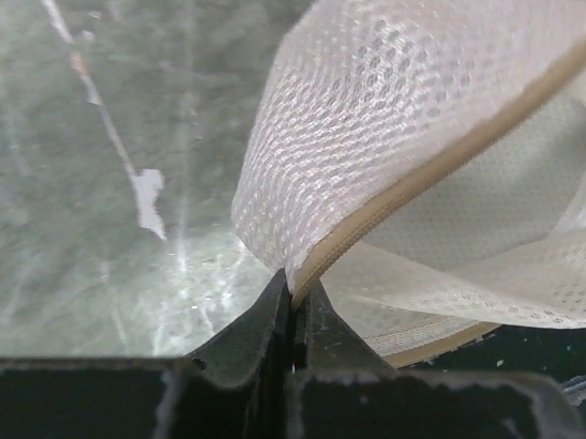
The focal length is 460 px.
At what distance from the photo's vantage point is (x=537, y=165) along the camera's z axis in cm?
21.4

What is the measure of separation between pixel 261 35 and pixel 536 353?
0.742 feet

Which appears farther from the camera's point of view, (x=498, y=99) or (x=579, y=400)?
(x=579, y=400)

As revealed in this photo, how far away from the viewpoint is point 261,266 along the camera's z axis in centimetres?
22.9

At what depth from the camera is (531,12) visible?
0.118m

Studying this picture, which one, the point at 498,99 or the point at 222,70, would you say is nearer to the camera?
the point at 498,99

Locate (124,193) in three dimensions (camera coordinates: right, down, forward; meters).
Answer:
(-0.076, -0.012, 0.214)

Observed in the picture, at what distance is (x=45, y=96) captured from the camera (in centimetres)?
19.9

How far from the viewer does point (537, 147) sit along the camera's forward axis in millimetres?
211

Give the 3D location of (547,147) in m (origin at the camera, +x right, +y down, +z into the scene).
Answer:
(0.120, -0.034, 0.210)

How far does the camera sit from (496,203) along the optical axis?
0.223 m

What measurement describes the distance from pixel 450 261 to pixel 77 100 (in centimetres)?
18.7

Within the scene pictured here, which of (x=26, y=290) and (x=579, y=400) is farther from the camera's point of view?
(x=579, y=400)

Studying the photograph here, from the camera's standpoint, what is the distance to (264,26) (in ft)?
0.650

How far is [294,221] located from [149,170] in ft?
0.359

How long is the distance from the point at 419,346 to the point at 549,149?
11.4 cm

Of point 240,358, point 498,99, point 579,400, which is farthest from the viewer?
point 579,400

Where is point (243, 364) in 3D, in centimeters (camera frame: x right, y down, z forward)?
(-0.8, 2.4, 7.6)

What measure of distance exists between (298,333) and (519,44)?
9.1 cm

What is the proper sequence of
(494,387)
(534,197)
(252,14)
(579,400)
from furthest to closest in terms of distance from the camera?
(579,400) → (534,197) → (252,14) → (494,387)

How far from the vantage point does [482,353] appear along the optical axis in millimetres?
254

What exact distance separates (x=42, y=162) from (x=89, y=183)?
0.021m

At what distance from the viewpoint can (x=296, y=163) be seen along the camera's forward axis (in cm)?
13.0
